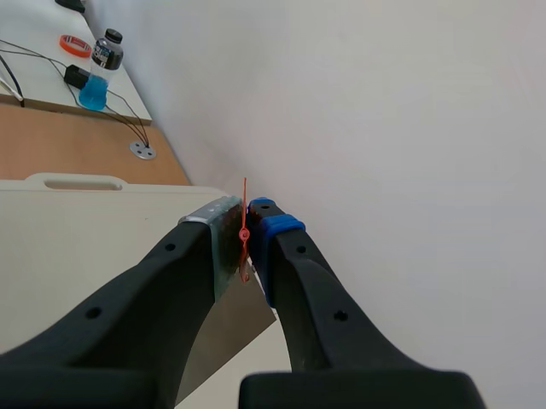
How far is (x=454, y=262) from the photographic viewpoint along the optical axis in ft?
1.70

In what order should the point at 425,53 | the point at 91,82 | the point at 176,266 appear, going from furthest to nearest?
1. the point at 91,82
2. the point at 425,53
3. the point at 176,266

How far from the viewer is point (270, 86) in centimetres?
74.6

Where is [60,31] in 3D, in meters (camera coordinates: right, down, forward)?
(-0.722, -0.569, 1.088)

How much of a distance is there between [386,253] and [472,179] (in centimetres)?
18.7

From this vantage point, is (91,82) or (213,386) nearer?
(213,386)

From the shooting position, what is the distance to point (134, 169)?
2.862 ft

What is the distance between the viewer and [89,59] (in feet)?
3.50

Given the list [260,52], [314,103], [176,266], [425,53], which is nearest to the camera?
[176,266]

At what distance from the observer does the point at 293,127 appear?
712 mm

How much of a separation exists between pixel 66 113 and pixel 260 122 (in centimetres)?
52.9

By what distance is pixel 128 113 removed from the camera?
1.00 m

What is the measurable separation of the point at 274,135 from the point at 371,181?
25.6cm

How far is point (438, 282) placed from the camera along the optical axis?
0.54 meters

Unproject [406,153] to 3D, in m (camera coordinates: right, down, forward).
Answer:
(0.214, -0.082, 0.558)

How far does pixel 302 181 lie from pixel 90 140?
22.25 inches

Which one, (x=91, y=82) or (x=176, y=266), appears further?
(x=91, y=82)

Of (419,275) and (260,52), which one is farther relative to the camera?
(260,52)

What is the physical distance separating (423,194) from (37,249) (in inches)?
21.38

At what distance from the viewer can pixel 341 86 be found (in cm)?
62.9

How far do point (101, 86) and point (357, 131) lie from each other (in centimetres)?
71.6

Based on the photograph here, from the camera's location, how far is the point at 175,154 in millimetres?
1011

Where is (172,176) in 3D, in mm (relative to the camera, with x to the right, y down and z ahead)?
(-298, -73, 940)
